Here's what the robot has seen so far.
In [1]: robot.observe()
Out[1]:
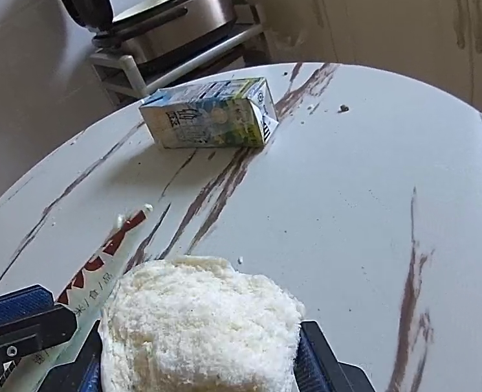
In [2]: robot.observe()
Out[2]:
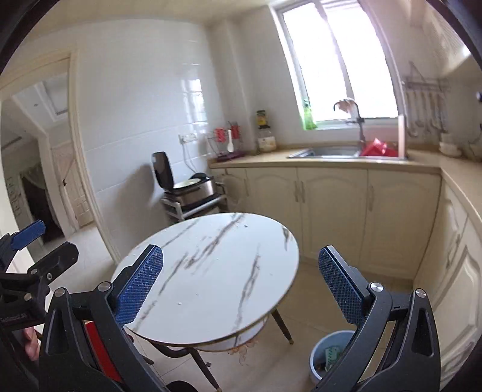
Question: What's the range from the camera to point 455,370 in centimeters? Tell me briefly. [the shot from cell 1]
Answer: It's about 15.1 cm away.

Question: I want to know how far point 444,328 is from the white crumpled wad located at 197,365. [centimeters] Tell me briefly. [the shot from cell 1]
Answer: Close to 13.7 cm.

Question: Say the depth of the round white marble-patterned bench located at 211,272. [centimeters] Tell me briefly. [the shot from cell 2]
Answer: The round white marble-patterned bench located at 211,272 sits about 43.2 cm away.

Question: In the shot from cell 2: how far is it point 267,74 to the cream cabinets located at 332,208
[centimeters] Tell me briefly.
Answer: approx 134.6 cm

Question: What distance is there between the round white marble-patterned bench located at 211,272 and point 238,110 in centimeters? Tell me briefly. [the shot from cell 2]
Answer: I'd say 158.0 cm.

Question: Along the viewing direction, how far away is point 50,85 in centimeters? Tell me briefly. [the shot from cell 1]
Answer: It's about 104.9 cm away.

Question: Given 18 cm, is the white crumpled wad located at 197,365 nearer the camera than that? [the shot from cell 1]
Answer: Yep.

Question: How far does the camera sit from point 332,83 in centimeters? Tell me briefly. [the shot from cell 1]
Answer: Estimated at 38.6 cm.

